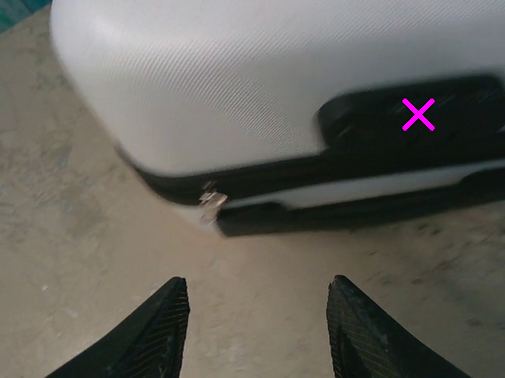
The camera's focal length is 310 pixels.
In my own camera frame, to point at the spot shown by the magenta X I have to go up.
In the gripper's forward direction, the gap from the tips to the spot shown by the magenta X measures 63 mm.
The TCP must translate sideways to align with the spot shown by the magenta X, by 69 mm right.
